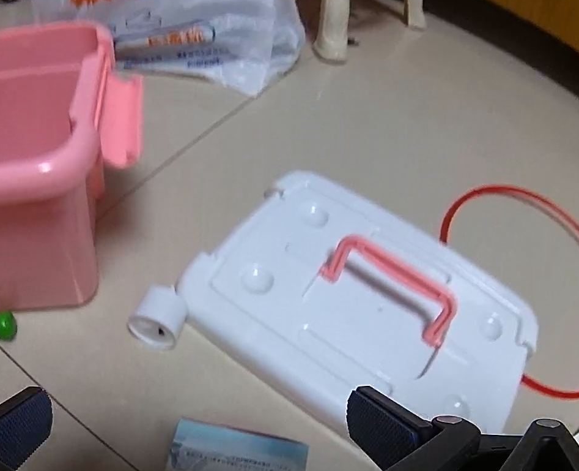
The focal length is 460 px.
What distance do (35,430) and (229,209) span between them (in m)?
0.322

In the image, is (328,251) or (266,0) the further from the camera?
(266,0)

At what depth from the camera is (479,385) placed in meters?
0.317

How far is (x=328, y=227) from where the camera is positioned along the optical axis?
1.289ft

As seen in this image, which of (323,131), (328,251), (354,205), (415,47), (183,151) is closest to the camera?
(328,251)

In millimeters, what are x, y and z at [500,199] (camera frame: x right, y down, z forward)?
(255, -47, 506)

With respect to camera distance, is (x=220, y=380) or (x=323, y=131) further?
(x=323, y=131)

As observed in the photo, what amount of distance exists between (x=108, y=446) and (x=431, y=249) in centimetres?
30.4

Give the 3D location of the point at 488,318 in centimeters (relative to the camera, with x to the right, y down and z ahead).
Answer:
(17.1, 6.4, 35.7)

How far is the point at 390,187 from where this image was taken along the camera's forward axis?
0.476m

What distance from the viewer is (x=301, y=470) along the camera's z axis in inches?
8.21

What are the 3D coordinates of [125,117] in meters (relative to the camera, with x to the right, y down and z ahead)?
(-0.105, -0.080, 0.281)

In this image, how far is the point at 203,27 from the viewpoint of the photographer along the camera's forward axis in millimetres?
517

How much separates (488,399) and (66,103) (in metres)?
0.412

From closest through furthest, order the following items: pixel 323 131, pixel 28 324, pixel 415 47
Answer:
pixel 28 324 < pixel 323 131 < pixel 415 47

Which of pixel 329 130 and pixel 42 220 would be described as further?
pixel 329 130

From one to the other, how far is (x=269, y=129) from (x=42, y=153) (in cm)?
24.5

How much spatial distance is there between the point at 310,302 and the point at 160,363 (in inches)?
4.72

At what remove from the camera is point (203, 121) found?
495 millimetres

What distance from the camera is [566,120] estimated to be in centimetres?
72.1

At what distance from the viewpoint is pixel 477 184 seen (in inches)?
20.28

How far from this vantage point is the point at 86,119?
0.233 m

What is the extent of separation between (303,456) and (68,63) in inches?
12.97
